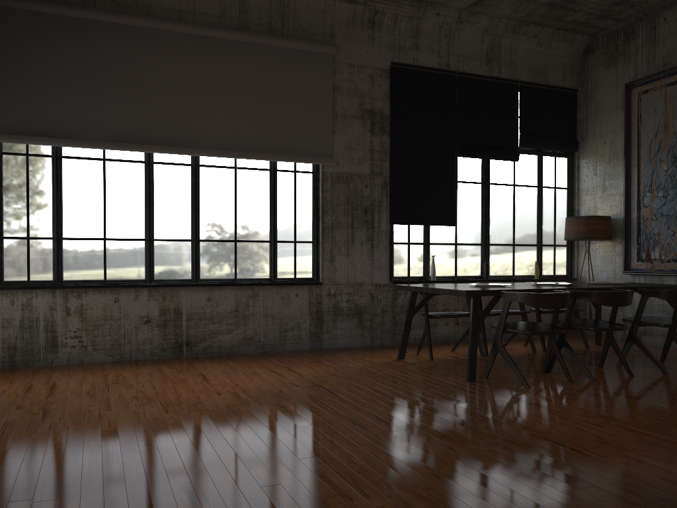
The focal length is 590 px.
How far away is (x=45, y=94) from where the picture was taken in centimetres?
724

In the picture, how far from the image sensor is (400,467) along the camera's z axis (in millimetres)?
3750

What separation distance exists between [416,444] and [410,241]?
18.1 feet

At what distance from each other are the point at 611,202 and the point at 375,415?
22.9 ft

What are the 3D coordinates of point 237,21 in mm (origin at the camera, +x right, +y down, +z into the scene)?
(-1415, -3503, 8169)

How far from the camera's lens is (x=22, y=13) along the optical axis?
7.12 meters

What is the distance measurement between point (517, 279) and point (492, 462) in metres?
6.63

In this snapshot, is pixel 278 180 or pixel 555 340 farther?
pixel 278 180

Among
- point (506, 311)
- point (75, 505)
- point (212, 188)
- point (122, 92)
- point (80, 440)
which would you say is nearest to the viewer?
point (75, 505)

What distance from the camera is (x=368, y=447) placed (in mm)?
4147

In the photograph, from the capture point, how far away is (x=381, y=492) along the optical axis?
132 inches

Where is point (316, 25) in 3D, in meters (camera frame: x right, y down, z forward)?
(-0.33, -3.64, 8.62)

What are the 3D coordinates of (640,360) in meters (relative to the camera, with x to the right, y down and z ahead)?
(4.03, 1.16, 7.81)

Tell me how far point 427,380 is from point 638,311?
9.14ft

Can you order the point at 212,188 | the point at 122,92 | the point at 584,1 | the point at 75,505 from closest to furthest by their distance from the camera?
the point at 75,505
the point at 122,92
the point at 212,188
the point at 584,1

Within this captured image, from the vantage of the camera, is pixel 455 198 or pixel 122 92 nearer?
pixel 122 92

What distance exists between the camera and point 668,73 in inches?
352

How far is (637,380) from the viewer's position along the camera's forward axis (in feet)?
21.2

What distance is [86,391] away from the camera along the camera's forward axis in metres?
5.92

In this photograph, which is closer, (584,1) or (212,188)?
(212,188)

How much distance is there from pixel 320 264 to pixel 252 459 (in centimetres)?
506

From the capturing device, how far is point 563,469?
372cm

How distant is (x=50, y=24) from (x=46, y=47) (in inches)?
11.6
